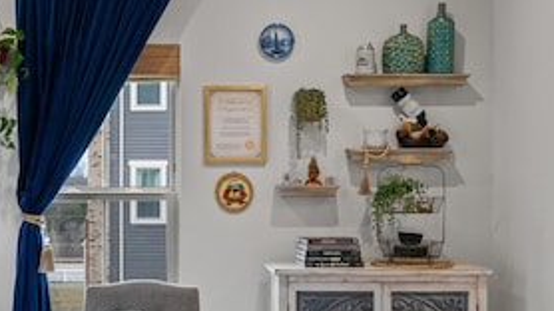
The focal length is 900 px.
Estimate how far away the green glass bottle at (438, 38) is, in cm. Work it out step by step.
Edges: (441, 1), (439, 74)
Real span ≈ 36.1 cm
Span in the image = √((441 - 439)² + (74 - 1)²) = 73 px
Depth = focal length · real span / span in the image = 900 · 36.1 / 73 = 445.1 cm
